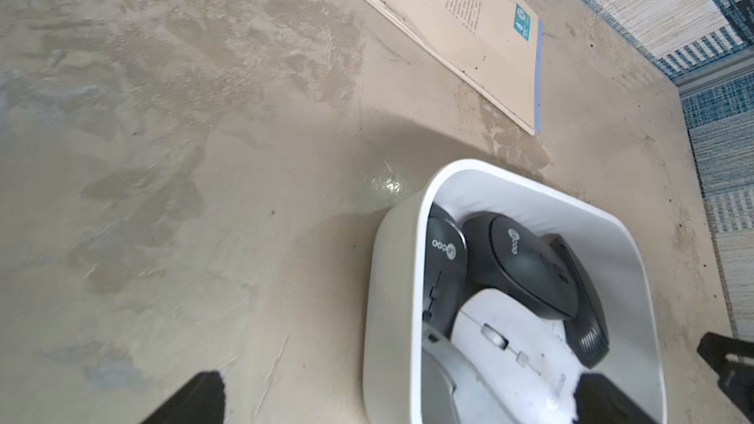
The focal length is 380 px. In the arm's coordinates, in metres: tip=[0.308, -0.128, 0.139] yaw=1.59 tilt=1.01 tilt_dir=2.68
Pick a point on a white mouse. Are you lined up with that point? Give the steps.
White mouse: at (529, 365)
Spot straight below the gripper: (255, 366)
Error right in the image ~ 0.145 m
Error up in the image ~ -0.003 m
Image right, in the arm's axes = (cos(yaw), sin(yaw)) = (cos(1.59), sin(1.59)) = (-0.019, 1.000)
Image up, in the arm's axes = (-sin(yaw), cos(yaw)) = (-1.000, -0.019)
Move = error right * image right + error up * image up = 0.145 * (-0.019, 1.000) + (-0.003) * (-1.000, -0.019) = (0.000, 0.145) m
Goal = tip + move = (0.308, -0.128) + (0.000, 0.145) = (0.308, 0.017) m
Distance to move = sqrt(0.000**2 + 0.145**2) = 0.145 m
Lined up (within 0.02 m)? 0.145 >= 0.02, so no
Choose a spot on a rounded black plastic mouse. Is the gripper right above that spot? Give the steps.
Rounded black plastic mouse: at (514, 264)
Spot straight below the gripper: (255, 366)
Error right in the image ~ 0.145 m
Error up in the image ~ 0.054 m
Image right, in the arm's axes = (cos(yaw), sin(yaw)) = (cos(1.59), sin(1.59)) = (-0.019, 1.000)
Image up, in the arm's axes = (-sin(yaw), cos(yaw)) = (-1.000, -0.019)
Move = error right * image right + error up * image up = 0.145 * (-0.019, 1.000) + 0.054 * (-1.000, -0.019) = (-0.057, 0.144) m
Goal = tip + move = (0.308, -0.128) + (-0.057, 0.144) = (0.251, 0.016) m
Distance to move = sqrt((-0.057)**2 + 0.144**2) = 0.155 m
Lined up (within 0.02 m)? 0.155 >= 0.02, so no
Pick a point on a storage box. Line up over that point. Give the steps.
Storage box: at (472, 187)
Spot straight below the gripper: (255, 366)
Error right in the image ~ 0.108 m
Error up in the image ~ 0.097 m
Image right, in the arm's axes = (cos(yaw), sin(yaw)) = (cos(1.59), sin(1.59)) = (-0.019, 1.000)
Image up, in the arm's axes = (-sin(yaw), cos(yaw)) = (-1.000, -0.019)
Move = error right * image right + error up * image up = 0.108 * (-0.019, 1.000) + 0.097 * (-1.000, -0.019) = (-0.099, 0.106) m
Goal = tip + move = (0.308, -0.128) + (-0.099, 0.106) = (0.209, -0.022) m
Distance to move = sqrt((-0.099)**2 + 0.106**2) = 0.145 m
Already lined up (within 0.02 m)? 0.145 >= 0.02, so no
